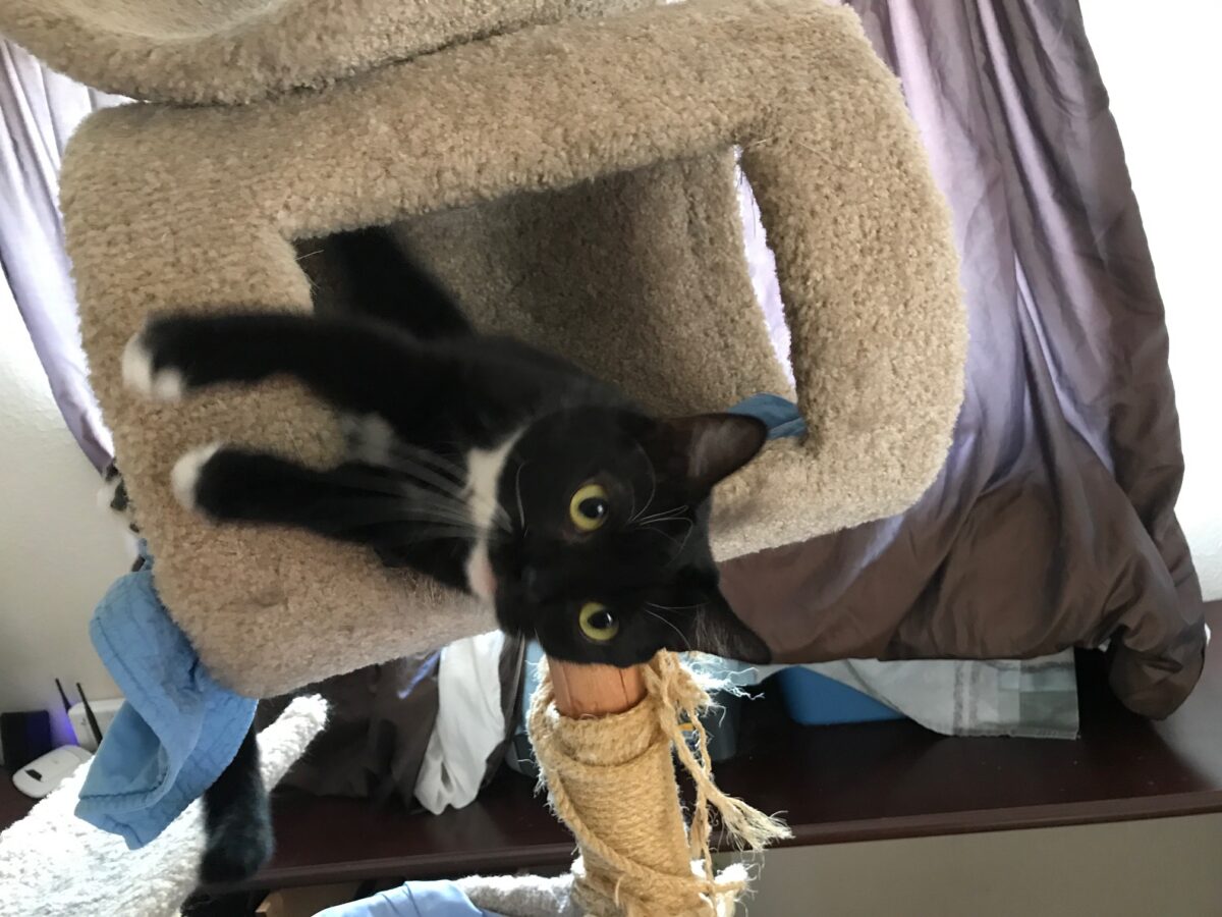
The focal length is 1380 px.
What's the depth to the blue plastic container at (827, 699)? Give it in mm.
It's about 1197 mm away.
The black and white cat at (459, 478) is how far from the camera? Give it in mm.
Roughly 618 mm.
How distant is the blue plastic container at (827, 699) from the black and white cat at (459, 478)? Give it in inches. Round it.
Just about 26 in.
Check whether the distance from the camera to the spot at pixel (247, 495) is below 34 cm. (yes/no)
no
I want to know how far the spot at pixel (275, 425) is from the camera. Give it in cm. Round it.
I'd estimate 58 cm.
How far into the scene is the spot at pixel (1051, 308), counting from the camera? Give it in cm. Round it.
Roughly 105 cm from the viewpoint.
